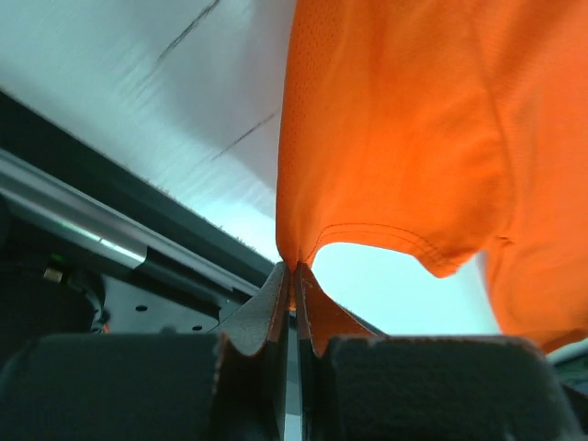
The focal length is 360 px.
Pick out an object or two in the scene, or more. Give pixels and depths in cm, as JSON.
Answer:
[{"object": "cloth", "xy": [395, 138], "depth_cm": 15.5}]

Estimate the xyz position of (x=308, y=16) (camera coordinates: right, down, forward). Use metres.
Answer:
(0.006, -0.064, 0.106)

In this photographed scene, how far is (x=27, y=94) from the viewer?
4.45 inches

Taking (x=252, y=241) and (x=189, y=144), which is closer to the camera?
(x=189, y=144)

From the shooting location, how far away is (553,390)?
0.030 m

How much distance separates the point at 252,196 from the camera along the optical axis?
0.163m

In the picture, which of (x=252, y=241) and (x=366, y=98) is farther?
(x=252, y=241)

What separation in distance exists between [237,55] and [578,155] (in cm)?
17.8

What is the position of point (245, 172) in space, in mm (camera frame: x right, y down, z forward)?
(-19, -24, 152)

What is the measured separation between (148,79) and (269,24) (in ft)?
0.140

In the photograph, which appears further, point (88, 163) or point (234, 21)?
point (88, 163)

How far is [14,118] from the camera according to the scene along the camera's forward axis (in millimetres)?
118

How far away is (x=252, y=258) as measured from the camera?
19.7 centimetres

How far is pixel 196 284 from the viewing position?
20.3 cm

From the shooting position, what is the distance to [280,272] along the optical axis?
125 millimetres

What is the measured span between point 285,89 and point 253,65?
0.047ft

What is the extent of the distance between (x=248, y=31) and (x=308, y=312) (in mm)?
87

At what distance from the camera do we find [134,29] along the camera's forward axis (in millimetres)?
105
